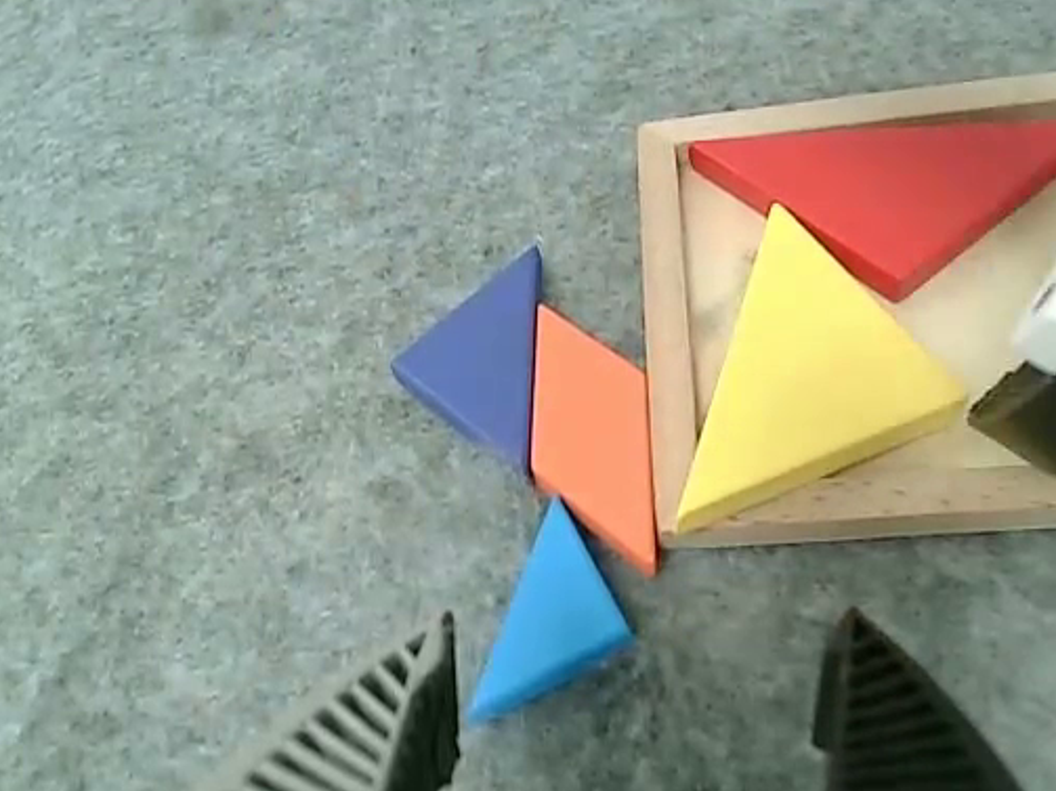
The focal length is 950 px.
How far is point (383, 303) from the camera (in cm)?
24.1
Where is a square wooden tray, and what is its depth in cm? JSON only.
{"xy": [664, 330], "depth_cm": 21.7}
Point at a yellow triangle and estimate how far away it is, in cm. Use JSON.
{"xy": [807, 382], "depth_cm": 19.7}
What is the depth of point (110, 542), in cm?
21.8
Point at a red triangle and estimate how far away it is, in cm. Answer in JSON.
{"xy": [897, 183], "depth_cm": 22.4}
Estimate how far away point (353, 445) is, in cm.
22.0
